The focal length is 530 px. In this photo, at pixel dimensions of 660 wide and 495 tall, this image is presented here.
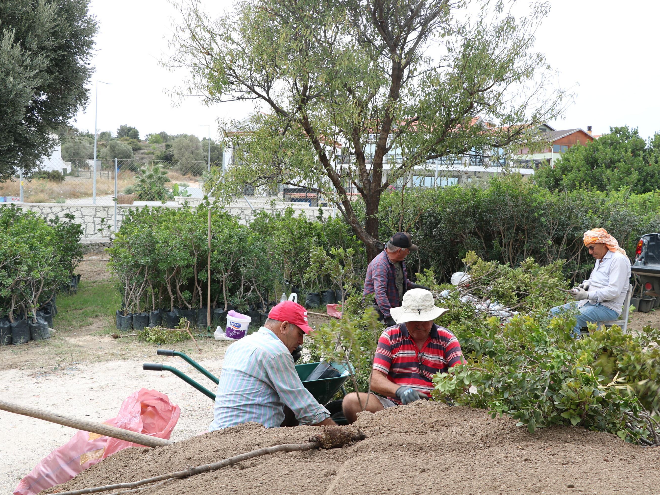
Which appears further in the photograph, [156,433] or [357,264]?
[357,264]

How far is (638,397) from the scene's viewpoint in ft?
6.81

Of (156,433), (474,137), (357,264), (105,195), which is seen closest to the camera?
(156,433)

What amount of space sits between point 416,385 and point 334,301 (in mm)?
6809

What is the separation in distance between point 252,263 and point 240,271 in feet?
0.73

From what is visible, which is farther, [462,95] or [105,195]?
[105,195]

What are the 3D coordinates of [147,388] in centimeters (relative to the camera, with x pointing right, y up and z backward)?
(-190, -147, -556)

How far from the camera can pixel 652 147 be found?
78.9 feet

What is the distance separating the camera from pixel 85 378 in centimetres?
587

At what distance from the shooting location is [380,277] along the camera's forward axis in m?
5.13

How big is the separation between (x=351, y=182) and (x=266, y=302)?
8.22ft

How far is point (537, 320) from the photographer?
3.45 metres

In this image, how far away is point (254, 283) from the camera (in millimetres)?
8485

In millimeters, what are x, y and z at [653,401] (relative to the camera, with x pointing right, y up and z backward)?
(1258, -598, -2064)

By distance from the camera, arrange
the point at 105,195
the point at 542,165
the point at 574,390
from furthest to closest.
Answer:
1. the point at 105,195
2. the point at 542,165
3. the point at 574,390

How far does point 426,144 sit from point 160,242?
14.3 ft

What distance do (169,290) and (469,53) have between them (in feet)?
19.7

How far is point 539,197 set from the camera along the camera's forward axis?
10441 millimetres

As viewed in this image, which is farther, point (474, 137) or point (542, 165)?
point (542, 165)

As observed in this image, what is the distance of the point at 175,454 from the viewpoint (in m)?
2.30

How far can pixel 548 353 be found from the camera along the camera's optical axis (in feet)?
7.22

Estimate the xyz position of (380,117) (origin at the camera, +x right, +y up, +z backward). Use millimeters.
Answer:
(853, 2196, -8986)

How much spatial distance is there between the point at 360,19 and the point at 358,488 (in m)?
8.42
